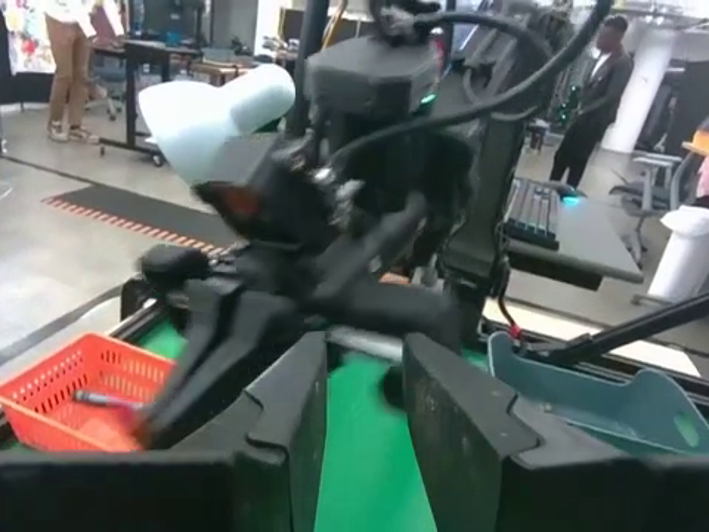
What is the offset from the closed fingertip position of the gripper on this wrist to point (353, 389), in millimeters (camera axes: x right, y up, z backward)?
(-5, -119, -431)

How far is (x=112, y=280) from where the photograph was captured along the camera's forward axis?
225.9 cm

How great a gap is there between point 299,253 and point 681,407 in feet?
1.55

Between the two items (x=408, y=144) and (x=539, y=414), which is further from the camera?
(x=408, y=144)

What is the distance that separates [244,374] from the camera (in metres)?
0.21

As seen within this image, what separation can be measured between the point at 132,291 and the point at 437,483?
1.989 ft

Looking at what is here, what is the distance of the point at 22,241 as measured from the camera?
2438 millimetres

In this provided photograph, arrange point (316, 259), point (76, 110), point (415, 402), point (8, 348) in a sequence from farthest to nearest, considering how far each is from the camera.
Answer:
1. point (76, 110)
2. point (8, 348)
3. point (316, 259)
4. point (415, 402)

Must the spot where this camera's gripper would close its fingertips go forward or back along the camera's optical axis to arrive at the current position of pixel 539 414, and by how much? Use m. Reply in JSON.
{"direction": "back", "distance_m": 0.040}

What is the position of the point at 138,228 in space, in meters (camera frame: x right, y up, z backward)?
(-1.324, 0.230, -2.836)

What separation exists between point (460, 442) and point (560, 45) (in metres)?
0.46

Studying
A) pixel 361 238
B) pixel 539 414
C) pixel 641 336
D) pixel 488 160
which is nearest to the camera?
pixel 539 414

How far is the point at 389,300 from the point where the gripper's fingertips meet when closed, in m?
0.09

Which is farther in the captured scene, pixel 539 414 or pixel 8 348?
pixel 8 348

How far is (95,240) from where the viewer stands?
260.1cm

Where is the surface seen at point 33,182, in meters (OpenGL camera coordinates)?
(-2.270, 0.590, -3.214)

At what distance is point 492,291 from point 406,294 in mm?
473

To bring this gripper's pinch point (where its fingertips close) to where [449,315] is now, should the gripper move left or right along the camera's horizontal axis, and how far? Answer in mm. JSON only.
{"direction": "right", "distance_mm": 34}

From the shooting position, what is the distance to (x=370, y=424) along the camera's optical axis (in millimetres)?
494

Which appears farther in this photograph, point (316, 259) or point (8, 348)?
point (8, 348)

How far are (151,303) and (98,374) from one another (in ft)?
0.49

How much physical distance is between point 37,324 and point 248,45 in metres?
3.92

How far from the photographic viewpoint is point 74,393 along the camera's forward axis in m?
0.44

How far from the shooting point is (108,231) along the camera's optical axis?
8.950ft

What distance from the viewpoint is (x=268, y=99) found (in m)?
0.51

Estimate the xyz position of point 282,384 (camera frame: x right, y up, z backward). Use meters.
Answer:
(-0.012, -0.019, -0.077)

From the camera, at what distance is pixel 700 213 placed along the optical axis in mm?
3001
